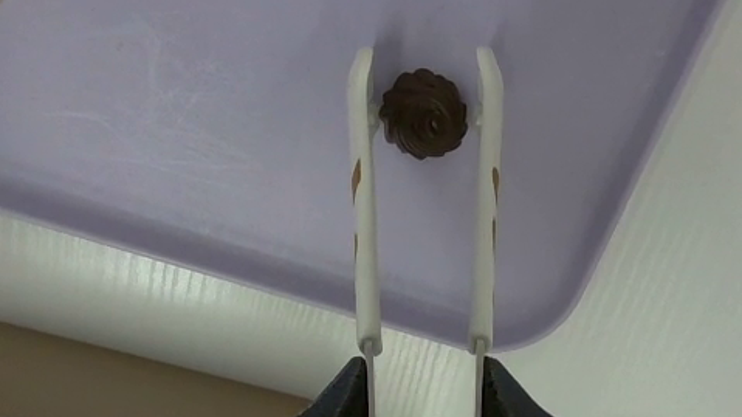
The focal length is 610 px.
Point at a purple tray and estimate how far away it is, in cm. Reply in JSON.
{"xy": [146, 103], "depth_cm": 20.4}
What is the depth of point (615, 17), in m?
0.199
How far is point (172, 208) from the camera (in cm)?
21.9
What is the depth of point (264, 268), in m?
0.229
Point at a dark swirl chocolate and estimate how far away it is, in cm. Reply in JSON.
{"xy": [425, 112], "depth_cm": 19.8}
